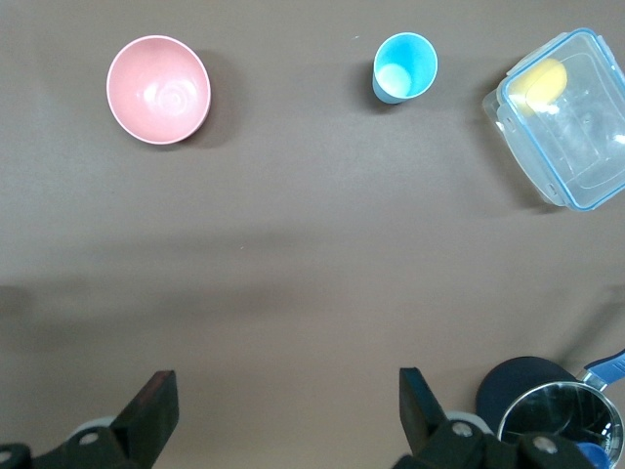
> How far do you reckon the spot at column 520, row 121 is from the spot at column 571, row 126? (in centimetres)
8.7
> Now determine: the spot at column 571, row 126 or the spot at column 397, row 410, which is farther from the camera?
spot at column 397, row 410
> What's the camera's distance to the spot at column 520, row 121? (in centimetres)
47.0
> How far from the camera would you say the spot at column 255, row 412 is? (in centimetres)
60.0
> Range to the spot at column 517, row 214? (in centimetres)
55.5
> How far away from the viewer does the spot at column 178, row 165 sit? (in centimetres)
55.0
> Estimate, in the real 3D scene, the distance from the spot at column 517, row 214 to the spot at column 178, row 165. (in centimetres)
50.3
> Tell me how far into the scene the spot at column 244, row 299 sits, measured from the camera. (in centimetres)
57.5
